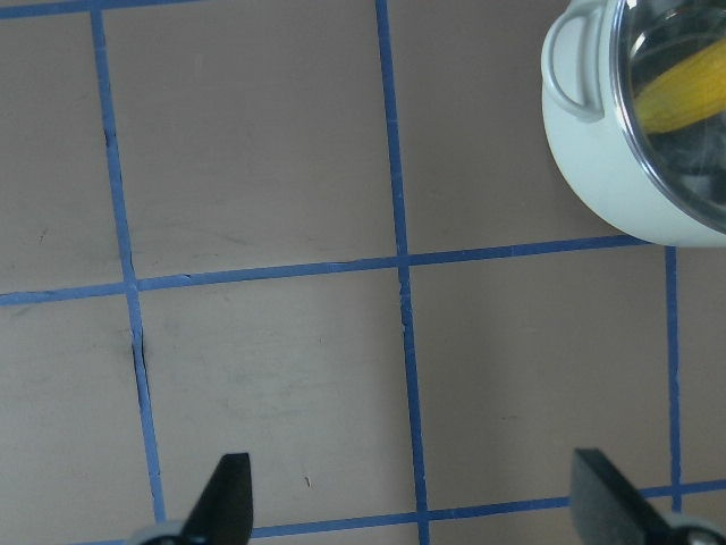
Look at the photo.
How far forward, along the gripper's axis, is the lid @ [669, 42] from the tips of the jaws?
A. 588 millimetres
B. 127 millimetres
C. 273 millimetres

C. 273 millimetres

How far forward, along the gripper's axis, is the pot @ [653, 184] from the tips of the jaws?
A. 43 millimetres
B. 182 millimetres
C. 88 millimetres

B. 182 millimetres

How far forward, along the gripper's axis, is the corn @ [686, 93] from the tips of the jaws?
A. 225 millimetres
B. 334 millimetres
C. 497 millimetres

A. 225 millimetres

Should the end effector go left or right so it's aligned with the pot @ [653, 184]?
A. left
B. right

B. right

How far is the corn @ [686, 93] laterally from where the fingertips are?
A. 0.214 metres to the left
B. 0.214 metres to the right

B. 0.214 metres to the right

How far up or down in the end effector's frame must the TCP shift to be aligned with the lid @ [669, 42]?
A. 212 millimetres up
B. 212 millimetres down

A. 212 millimetres up

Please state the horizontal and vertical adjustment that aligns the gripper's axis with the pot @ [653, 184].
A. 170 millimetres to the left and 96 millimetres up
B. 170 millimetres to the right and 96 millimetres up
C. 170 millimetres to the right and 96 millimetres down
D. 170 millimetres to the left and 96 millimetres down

B. 170 millimetres to the right and 96 millimetres up

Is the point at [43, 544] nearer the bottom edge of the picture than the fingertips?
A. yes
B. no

A. yes

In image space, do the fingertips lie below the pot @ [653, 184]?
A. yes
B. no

A. yes

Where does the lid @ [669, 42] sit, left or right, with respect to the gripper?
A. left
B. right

B. right

